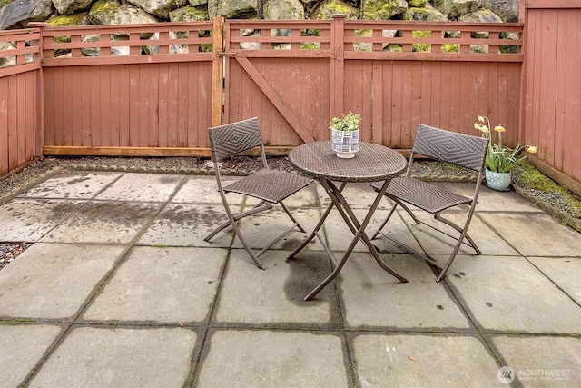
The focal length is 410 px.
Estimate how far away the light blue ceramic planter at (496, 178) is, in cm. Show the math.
Endpoints: (485, 178), (511, 178)
True span: about 26.9 cm
Span in the image = 511 - 485 = 26 px
Distance = focal length * true span / span in the image = 410 * 26.9 / 26 = 424.2 cm
